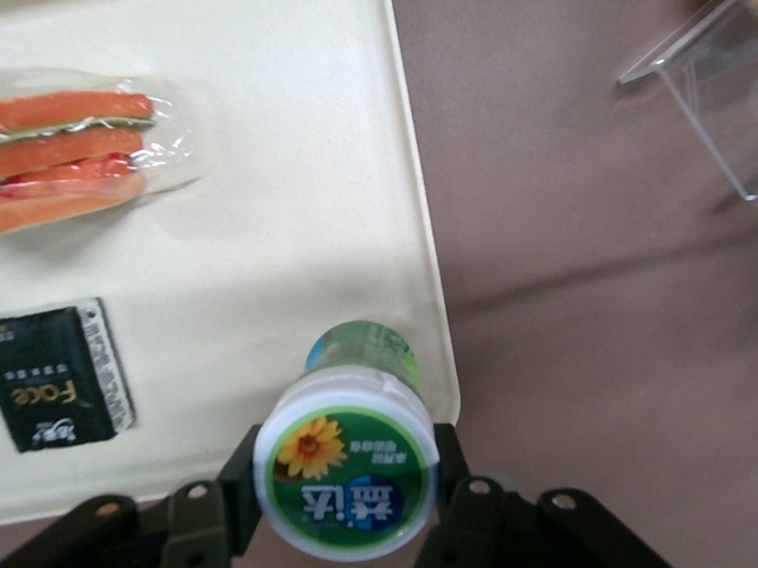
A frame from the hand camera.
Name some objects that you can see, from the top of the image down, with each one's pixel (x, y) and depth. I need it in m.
- clear acrylic holder: [710, 64]; 0.216 m
- white tray: [307, 215]; 0.234 m
- black packet: [63, 385]; 0.231 m

